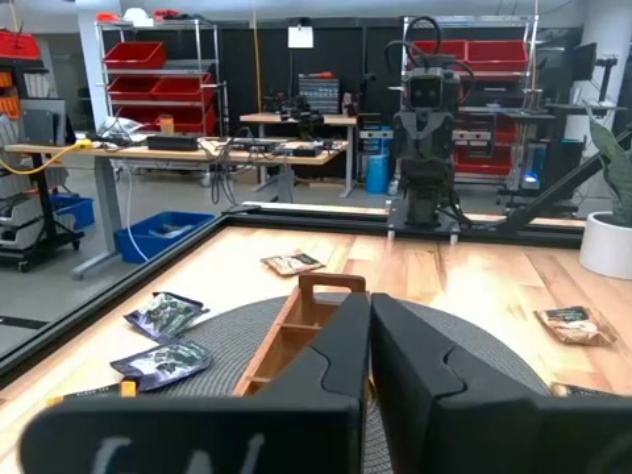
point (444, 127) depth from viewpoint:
57 centimetres.
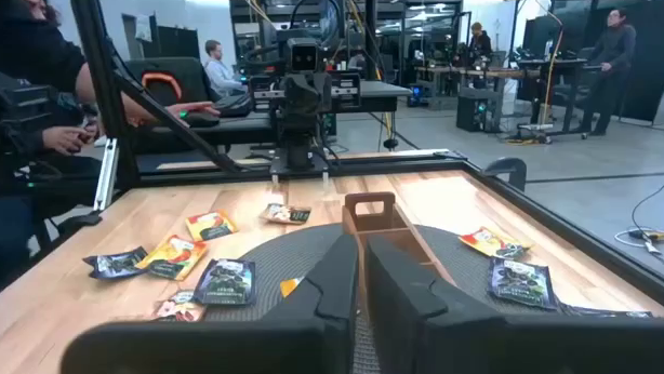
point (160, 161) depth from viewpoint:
91 centimetres.
